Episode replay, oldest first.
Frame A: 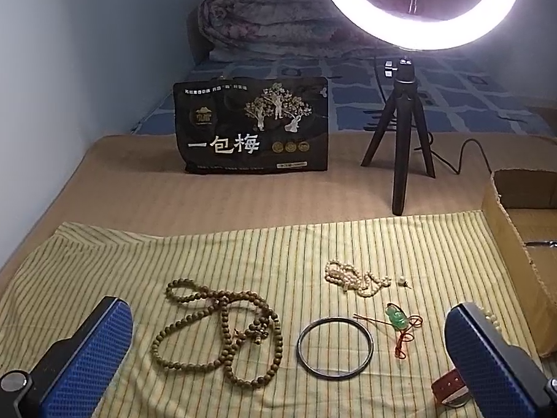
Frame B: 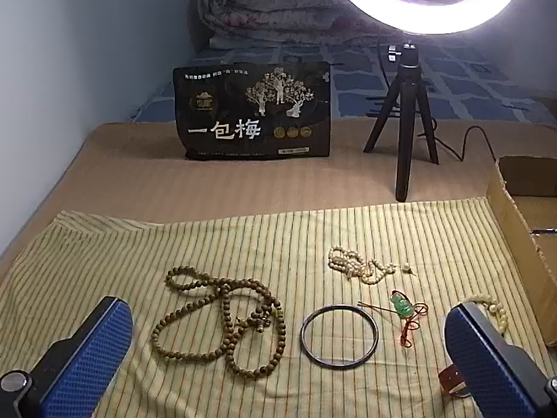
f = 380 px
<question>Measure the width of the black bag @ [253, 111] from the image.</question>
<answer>~148mm</answer>
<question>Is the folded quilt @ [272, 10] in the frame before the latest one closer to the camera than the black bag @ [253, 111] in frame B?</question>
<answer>nope</answer>
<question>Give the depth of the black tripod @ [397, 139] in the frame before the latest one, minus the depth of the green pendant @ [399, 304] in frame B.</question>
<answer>139mm</answer>
